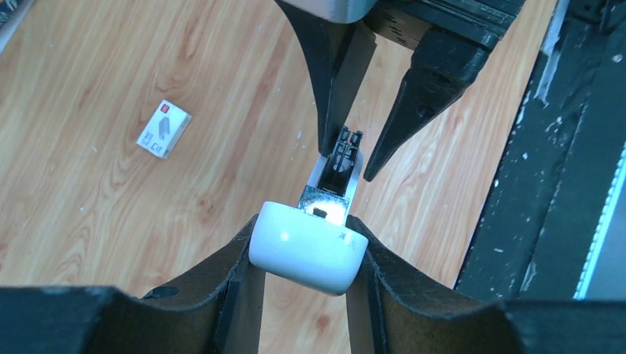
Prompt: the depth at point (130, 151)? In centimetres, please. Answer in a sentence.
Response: From the lens, point (130, 151) is about 38 cm away.

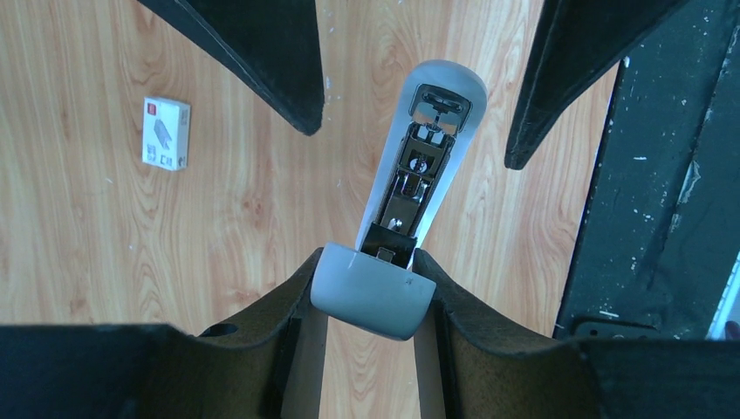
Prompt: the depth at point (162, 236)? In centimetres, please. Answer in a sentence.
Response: From the lens, point (162, 236) is about 35 cm away.

